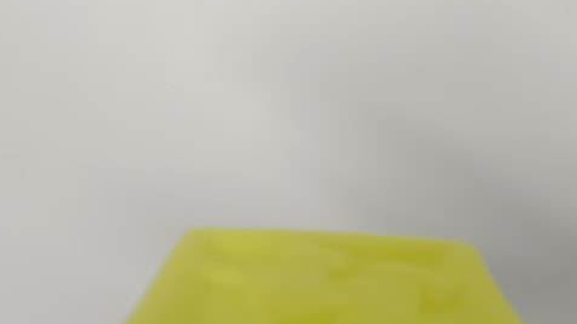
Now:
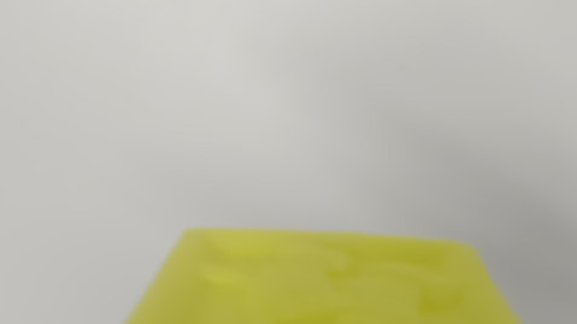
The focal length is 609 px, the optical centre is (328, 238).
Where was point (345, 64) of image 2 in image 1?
[349, 65]
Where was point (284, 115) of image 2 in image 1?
[273, 128]
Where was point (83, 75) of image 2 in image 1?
[17, 79]
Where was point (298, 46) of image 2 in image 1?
[289, 42]
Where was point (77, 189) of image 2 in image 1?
[13, 222]
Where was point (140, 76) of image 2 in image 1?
[89, 80]
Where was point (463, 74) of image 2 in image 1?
[498, 76]
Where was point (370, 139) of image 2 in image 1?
[380, 158]
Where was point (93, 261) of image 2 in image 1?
[36, 310]
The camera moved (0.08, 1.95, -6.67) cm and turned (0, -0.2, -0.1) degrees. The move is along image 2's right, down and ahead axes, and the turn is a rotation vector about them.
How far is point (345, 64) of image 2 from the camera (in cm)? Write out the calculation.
Match in image 1: (349, 65)
Lens distortion: small
Without the rotation = (349, 65) rotated by (0, 0.2, 0.1) degrees = (351, 65)
Shift in x = 351 - 345 = 6 px, too small to triangulate
Estimated depth ≈ 31.7 cm
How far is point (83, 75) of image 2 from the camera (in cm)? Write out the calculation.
Match in image 1: (17, 79)
Lens distortion: small
Without the rotation = (17, 79) rotated by (0, 0.2, 0.1) degrees = (20, 79)
Shift in x = 20 - 83 = -63 px
Pixels from centre = 20 - 328 = -308 px
Depth = (focal length * move right - pixels from centre * move ahead) / shift = (609 * 0.08 - (-308) * (-6.67)) / (-63) = (48.72 - 2054.36) / (-63) = -2005.64 / (-63) = 31.8 cm
